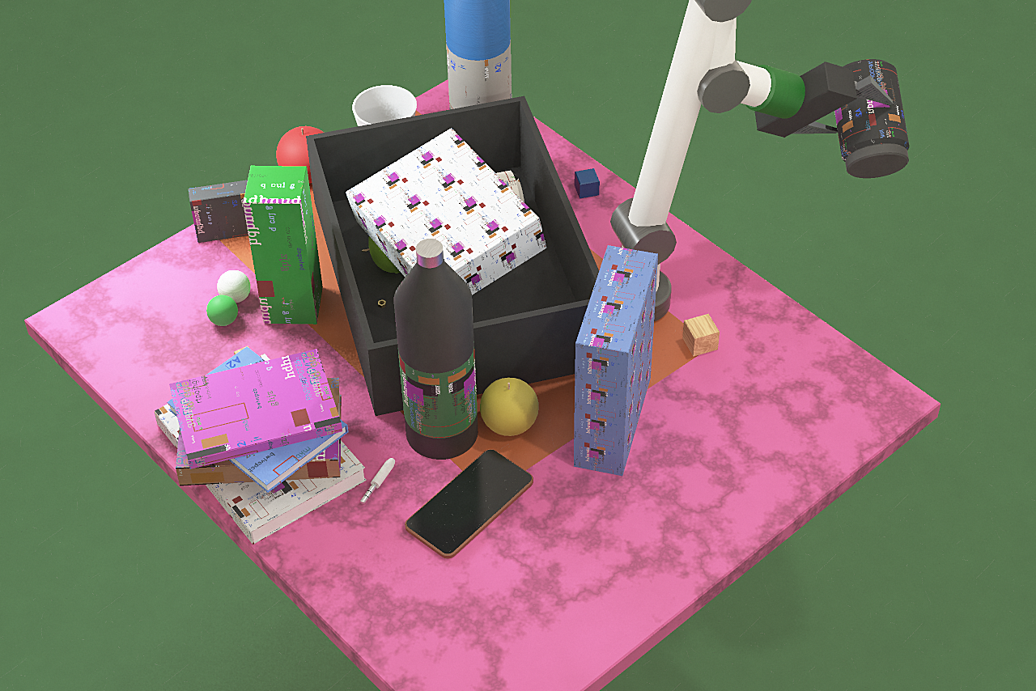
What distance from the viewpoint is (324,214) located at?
2.327 meters

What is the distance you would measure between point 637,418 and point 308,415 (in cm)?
39.7

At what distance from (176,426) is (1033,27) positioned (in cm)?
257.0

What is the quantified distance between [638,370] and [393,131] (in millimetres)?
536

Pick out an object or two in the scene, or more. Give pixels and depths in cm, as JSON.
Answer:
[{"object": "block", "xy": [701, 335], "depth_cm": 223.9}, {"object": "cube", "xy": [587, 183], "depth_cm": 244.3}]

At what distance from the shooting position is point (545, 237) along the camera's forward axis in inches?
94.73

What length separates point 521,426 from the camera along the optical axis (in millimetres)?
2142

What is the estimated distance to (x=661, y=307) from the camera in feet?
7.498

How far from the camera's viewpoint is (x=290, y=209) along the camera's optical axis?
7.081 ft

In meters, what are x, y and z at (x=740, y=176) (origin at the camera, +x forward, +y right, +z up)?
(3.704, 0.459, 0.348)

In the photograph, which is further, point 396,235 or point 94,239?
point 94,239

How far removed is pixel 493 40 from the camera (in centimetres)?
240.4

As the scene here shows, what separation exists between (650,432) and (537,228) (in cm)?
28.7

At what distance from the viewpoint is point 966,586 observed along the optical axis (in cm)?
300.5

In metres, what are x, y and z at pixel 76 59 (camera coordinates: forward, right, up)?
(3.996, -0.984, 0.637)

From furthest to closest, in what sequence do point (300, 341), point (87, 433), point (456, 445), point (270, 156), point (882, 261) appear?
point (270, 156), point (882, 261), point (87, 433), point (300, 341), point (456, 445)

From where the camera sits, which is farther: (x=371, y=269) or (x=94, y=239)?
(x=94, y=239)

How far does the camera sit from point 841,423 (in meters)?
2.183
